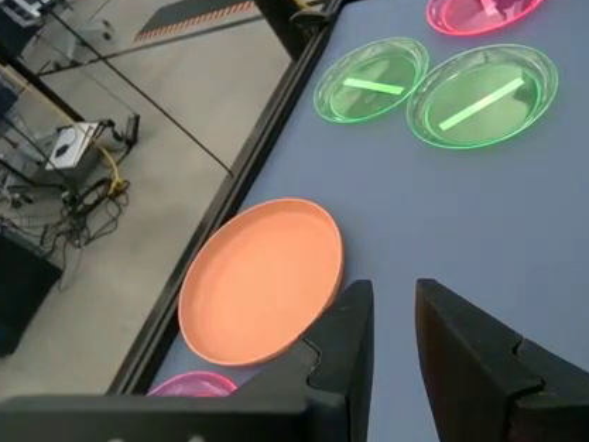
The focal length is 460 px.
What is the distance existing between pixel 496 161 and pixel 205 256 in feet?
1.064

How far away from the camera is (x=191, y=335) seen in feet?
1.522

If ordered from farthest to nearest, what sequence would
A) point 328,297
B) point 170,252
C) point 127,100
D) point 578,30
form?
point 127,100
point 170,252
point 578,30
point 328,297

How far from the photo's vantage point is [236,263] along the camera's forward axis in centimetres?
50.9

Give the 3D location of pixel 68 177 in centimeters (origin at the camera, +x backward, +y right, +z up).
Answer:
(-268.8, -124.0, 24.2)

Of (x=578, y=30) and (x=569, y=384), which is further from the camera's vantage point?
(x=578, y=30)

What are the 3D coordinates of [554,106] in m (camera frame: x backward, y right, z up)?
(-0.418, 0.252, 0.112)

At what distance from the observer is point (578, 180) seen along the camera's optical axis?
35.9 cm

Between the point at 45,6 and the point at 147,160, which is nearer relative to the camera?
the point at 147,160

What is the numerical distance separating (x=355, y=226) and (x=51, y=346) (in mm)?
2026

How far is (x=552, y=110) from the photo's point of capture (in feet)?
1.362

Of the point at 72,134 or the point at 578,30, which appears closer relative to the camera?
the point at 578,30

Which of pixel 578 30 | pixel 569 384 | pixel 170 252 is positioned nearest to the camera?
pixel 569 384

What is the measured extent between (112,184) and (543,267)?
8.487 feet

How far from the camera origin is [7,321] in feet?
7.274

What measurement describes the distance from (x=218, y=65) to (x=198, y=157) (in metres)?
0.809

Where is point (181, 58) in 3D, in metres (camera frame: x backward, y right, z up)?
(-3.233, -0.758, 1.107)

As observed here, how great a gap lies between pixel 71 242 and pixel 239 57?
1406 mm

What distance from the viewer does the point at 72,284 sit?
7.470 ft

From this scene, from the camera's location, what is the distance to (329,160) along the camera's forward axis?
54.2cm

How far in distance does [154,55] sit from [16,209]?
1.449 metres

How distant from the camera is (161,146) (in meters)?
2.651

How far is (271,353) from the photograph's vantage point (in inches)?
16.03
